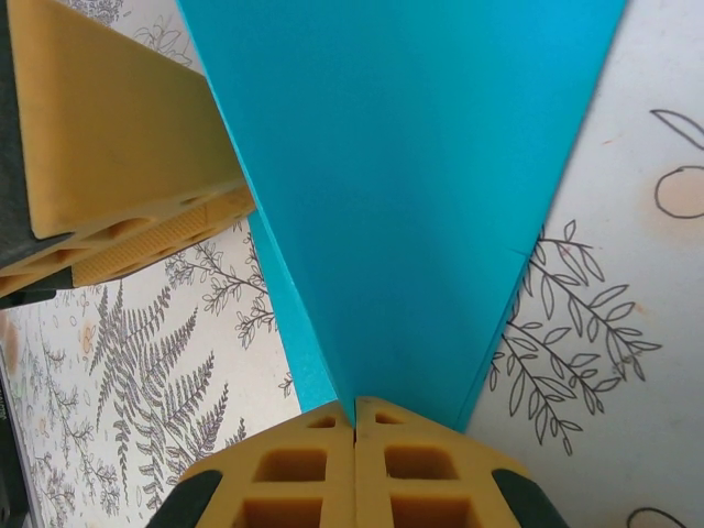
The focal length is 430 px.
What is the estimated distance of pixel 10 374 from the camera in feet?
1.075

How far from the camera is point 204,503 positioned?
57mm

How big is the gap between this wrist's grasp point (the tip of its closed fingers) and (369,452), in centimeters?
2.5

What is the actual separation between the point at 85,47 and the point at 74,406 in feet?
0.762

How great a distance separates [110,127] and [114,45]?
14 mm

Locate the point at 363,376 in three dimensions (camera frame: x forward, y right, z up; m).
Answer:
(0.091, 0.002, -0.024)

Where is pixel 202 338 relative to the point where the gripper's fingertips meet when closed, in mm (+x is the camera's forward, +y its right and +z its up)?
(57, -53, 8)

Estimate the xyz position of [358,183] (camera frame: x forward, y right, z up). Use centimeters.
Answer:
(8.6, 0.1, 1.6)

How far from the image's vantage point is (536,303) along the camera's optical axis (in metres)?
0.078

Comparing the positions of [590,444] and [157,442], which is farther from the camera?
[157,442]

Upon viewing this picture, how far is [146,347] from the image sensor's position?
0.584ft

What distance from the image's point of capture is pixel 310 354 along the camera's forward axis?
113mm

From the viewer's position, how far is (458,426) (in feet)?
0.283

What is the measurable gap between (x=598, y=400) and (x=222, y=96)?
0.081m

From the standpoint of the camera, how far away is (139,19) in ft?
0.643

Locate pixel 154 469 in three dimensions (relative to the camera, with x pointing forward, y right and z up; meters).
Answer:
(0.171, -0.079, -0.082)

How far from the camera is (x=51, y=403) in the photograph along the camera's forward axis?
26.0 cm

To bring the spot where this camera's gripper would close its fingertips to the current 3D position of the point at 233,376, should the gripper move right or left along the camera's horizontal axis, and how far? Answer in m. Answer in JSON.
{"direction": "left", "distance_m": 0.038}

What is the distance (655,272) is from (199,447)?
0.144m

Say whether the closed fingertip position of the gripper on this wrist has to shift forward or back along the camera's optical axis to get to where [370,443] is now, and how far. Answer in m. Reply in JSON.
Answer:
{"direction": "back", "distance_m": 0.022}

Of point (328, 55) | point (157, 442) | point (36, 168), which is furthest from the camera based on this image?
point (157, 442)

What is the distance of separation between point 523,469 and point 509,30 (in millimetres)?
74

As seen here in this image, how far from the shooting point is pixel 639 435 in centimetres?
6.7

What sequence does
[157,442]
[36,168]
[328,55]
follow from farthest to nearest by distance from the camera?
[157,442]
[328,55]
[36,168]

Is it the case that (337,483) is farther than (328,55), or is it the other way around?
(328,55)

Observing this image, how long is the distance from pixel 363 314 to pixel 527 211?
0.037 meters
